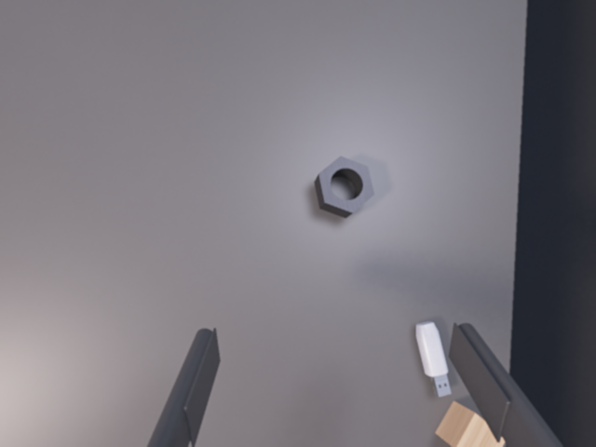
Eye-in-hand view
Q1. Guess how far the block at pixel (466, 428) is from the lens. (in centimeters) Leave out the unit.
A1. 18.7

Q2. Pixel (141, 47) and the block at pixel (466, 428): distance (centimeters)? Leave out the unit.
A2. 30.5

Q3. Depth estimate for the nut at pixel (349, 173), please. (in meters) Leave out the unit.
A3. 0.219

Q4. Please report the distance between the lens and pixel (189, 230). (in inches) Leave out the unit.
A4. 8.2

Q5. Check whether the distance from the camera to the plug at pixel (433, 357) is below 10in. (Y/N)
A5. Y

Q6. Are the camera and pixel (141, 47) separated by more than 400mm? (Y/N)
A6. N

